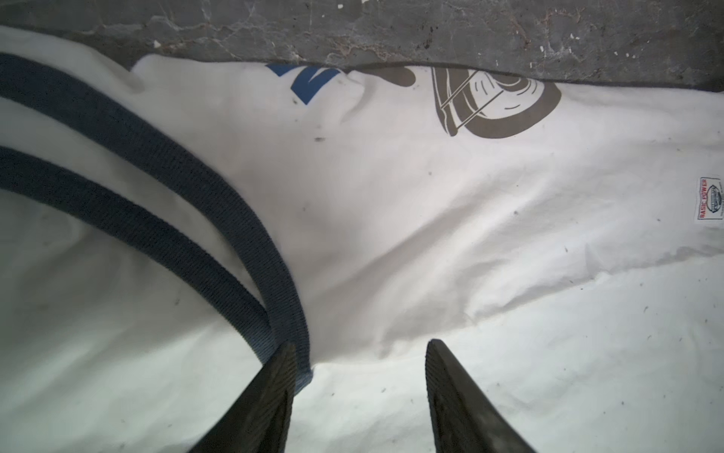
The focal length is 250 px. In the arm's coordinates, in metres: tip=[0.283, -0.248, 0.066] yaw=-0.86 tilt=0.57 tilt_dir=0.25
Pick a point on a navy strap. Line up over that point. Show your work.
Navy strap: at (157, 151)
Where the gripper would land: (337, 319)
Gap right in the picture ≈ -0.086 m
Gap up in the picture ≈ 0.082 m
Picture right, in the arm's axes = (cos(yaw), sin(yaw)) = (cos(-0.86), sin(-0.86)) = (0.652, -0.758)
Picture up, in the arm's axes = (-sin(yaw), cos(yaw)) = (0.758, 0.652)
Move = gap right × picture right + gap up × picture up = -0.086 × (0.652, -0.758) + 0.082 × (0.758, 0.652) = (0.006, 0.119) m
Target = tip + move = (0.283, -0.248) + (0.006, 0.119) = (0.289, -0.129) m
Length of the move = √(0.006² + 0.119²) = 0.119 m
Already lined up (within 0.02 m)? 0.119 ≥ 0.02, so no
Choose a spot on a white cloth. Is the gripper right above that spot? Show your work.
White cloth: at (531, 246)
Where the gripper would land: (337, 319)
Gap right in the picture ≈ 0.129 m
Gap up in the picture ≈ 0.037 m
Picture right, in the arm's axes = (cos(yaw), sin(yaw)) = (cos(-0.86), sin(-0.86)) = (0.652, -0.758)
Picture up, in the arm's axes = (-sin(yaw), cos(yaw)) = (0.758, 0.652)
Move = gap right × picture right + gap up × picture up = 0.129 × (0.652, -0.758) + 0.037 × (0.758, 0.652) = (0.112, -0.074) m
Target = tip + move = (0.283, -0.248) + (0.112, -0.074) = (0.395, -0.322) m
Length of the move = √(0.112² + (-0.074)²) = 0.134 m
Lined up (within 0.02 m)? 0.134 ≥ 0.02, so no
